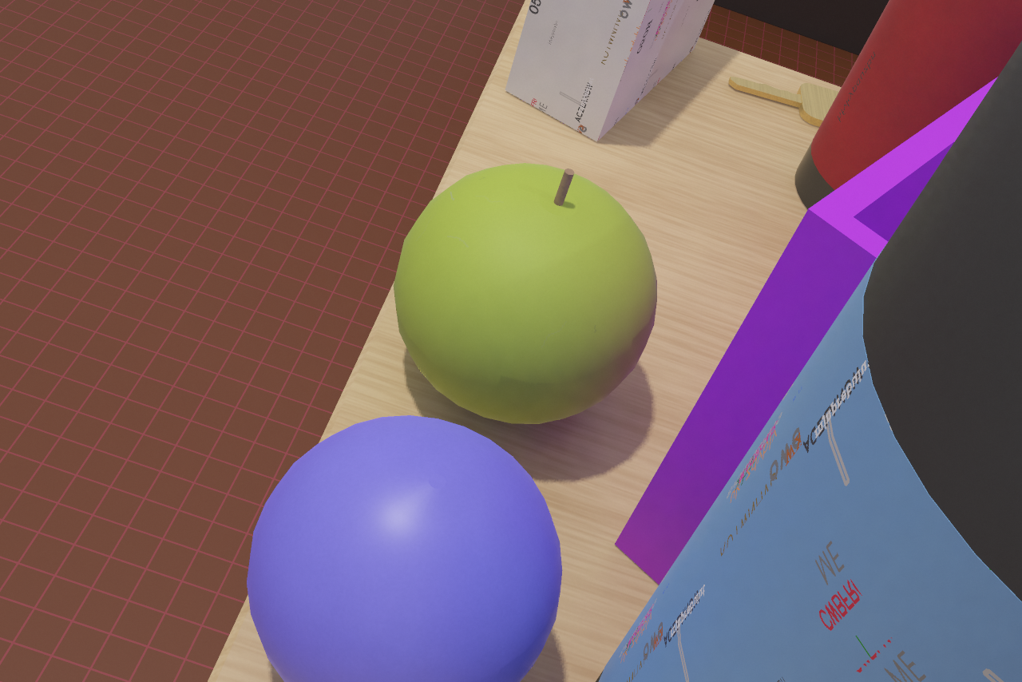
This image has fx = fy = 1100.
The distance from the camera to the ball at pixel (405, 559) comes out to 0.203 metres.
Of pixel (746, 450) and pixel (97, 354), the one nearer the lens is pixel (746, 450).
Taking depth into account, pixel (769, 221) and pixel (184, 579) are 1.044 metres apart.
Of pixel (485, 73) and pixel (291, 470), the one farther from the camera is pixel (485, 73).
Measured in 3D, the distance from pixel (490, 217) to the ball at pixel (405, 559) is 0.102 metres.
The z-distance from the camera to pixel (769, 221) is 0.413 metres.
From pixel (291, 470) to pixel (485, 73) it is 2.009 metres.
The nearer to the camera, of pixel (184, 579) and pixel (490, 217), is pixel (490, 217).
